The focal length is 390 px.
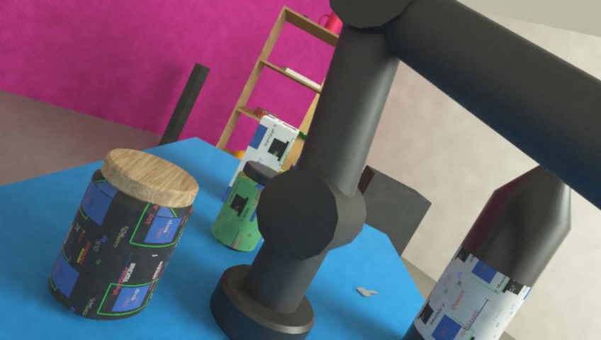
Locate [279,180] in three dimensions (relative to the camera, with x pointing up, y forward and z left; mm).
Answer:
(-9, 347, 19)

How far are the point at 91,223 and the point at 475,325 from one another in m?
0.403

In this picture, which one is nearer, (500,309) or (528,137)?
(528,137)

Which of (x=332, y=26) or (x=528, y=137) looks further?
(x=332, y=26)

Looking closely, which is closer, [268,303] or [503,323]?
[268,303]

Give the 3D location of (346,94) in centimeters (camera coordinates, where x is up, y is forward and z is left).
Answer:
(6.6, 33.8, -4.1)

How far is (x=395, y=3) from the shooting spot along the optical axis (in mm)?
311

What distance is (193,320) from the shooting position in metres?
0.351

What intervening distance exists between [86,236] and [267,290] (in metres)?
0.162

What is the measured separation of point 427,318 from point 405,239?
5.737 feet

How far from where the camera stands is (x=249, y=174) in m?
0.507

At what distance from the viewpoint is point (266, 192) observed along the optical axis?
35.2 centimetres

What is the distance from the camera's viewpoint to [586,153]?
0.731ft

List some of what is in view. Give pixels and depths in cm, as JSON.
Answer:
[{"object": "key", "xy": [366, 292], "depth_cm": 60.4}, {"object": "jar", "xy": [242, 209], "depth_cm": 50.7}, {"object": "bottle", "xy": [497, 261], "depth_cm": 42.5}]

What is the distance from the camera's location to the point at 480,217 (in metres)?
0.462

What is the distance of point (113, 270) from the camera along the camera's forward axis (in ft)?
0.924

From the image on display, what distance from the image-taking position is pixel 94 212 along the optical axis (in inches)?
10.87

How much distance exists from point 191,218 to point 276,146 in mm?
191
